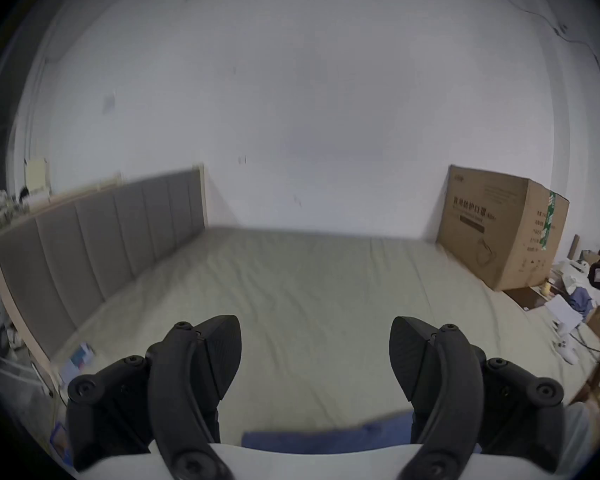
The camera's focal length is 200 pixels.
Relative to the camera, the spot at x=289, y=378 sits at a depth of 35.7cm.
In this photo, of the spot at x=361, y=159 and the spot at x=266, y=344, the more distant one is the spot at x=361, y=159.
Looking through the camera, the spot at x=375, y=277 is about 72.7cm away.
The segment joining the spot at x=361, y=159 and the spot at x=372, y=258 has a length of 54.8cm.
